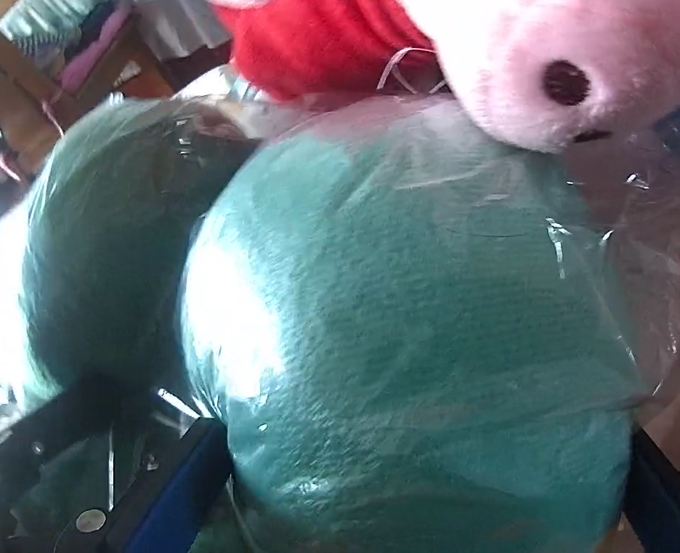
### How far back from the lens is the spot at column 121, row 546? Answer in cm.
6.1 cm

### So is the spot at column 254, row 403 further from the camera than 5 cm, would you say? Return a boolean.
True

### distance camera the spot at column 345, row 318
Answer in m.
0.080 m

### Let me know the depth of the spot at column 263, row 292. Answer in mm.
90 mm

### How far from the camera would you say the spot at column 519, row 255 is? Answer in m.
0.077 m

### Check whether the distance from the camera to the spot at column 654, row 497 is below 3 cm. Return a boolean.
False

